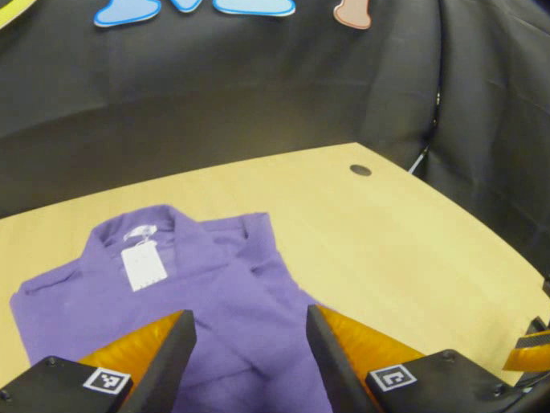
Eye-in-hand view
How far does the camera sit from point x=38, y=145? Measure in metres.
Roughly 0.326 m.
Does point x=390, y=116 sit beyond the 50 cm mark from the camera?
Yes.
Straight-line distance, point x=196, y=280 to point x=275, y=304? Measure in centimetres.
Roughly 9.3 cm.
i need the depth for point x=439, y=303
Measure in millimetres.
Roughly 293 mm.
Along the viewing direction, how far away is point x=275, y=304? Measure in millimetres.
Roughly 248 mm.
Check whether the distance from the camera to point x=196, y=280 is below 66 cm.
Yes.
